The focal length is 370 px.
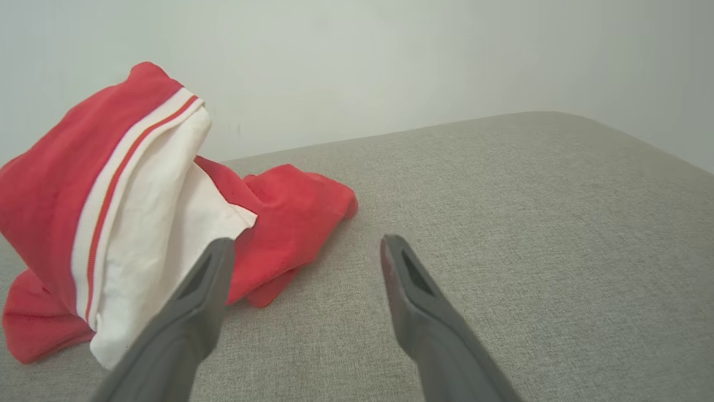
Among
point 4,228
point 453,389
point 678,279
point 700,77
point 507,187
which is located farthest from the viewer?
point 700,77

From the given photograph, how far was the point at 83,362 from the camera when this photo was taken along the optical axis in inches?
8.01

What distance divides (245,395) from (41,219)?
14.1 cm

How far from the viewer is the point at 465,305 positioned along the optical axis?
22.2 cm

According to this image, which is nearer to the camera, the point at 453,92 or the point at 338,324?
the point at 338,324

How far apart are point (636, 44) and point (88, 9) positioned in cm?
88.9

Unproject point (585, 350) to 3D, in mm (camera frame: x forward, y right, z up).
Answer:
(194, 119, -78)

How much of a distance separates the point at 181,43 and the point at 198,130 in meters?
0.462

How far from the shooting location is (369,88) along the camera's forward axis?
657 mm

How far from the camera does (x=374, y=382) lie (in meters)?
0.185

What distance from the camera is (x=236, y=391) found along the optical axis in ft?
0.607

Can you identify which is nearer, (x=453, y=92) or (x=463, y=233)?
(x=463, y=233)

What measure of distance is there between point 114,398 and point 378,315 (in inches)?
6.99

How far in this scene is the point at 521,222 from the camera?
11.27 inches

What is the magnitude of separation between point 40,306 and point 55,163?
0.095 metres

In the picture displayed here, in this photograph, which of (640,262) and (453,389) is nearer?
(453,389)

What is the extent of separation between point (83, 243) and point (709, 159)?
1039 mm

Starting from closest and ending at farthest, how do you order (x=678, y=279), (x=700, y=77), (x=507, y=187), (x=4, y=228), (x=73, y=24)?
(x=4, y=228) < (x=678, y=279) < (x=507, y=187) < (x=73, y=24) < (x=700, y=77)

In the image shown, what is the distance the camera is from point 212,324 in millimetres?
83

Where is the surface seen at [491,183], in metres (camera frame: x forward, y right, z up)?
(0.341, 0.118, 0.014)

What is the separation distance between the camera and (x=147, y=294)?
186 mm

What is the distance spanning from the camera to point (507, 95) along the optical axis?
0.688m

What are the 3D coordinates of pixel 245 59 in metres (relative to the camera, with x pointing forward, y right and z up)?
(0.615, -0.183, 0.231)
